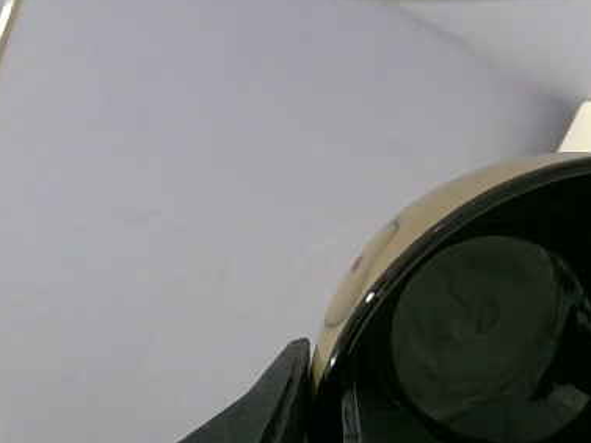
Operator: When you look at this picture and think about how far things are from the camera, which would you say is nearer, the spot at <257, 415> or the spot at <160, 212>?
Robot: The spot at <257, 415> is in front.
Operator: I'd like the distance from the camera to the spot at <304, 310>.
Robot: It's roughly 654 mm from the lens.
Operator: what's the real distance the spot at <304, 310> to the spot at <264, 69>
Robot: Around 248 mm.
Operator: Does the spot at <444, 58> fall at a range of less than 260 mm from the camera? Yes or no?
Robot: No
Operator: Estimate depth: the spot at <18, 327>.
Robot: Depth: 658 mm.
Operator: I'd like the distance from the camera to the spot at <264, 69>.
Robot: I'd estimate 625 mm.
Operator: distance from the spot at <18, 327> to the spot at <257, 415>?
Robot: Just about 636 mm.
Operator: The spot at <444, 58> from the spot at <176, 385>, distance?
Robot: Roughly 441 mm.
